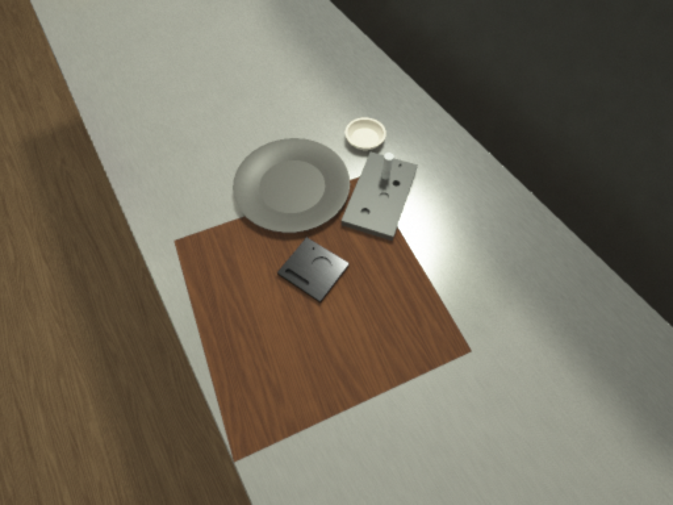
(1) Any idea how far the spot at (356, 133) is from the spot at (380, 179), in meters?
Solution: 0.128
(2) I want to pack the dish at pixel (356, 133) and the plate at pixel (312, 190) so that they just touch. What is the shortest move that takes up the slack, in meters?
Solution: 0.036
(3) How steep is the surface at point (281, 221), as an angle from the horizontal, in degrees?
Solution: 14
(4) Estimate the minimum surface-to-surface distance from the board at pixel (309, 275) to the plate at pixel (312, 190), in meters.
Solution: 0.011
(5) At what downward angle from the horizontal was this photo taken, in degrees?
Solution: 62
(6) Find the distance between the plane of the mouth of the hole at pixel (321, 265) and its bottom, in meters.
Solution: 0.004
